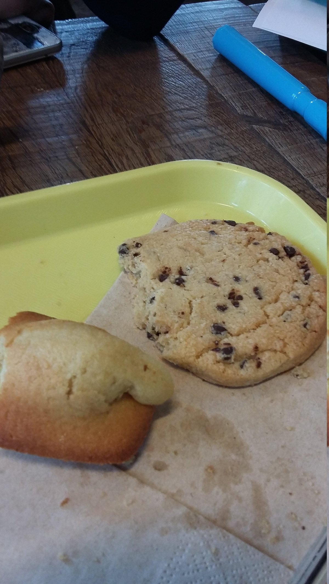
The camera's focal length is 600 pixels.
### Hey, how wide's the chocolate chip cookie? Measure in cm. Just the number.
9.2

